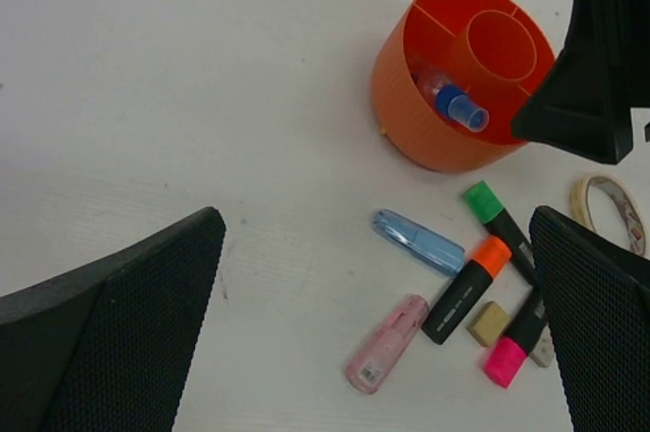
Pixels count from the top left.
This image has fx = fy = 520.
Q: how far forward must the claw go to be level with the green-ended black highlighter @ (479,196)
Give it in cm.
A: Looks like 20.4 centimeters.
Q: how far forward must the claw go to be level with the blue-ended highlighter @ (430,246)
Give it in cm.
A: Looks like 15.2 centimeters.
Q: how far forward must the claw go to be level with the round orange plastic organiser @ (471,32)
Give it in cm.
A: Looks like 26.5 centimeters.
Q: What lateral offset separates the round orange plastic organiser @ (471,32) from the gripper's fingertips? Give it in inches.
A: 2.7 inches to the right or so.
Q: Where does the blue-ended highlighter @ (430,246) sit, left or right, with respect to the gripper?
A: right
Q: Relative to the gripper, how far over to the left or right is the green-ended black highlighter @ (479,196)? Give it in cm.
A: Around 8.2 centimeters to the right.
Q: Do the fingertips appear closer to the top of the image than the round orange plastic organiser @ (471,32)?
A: No.
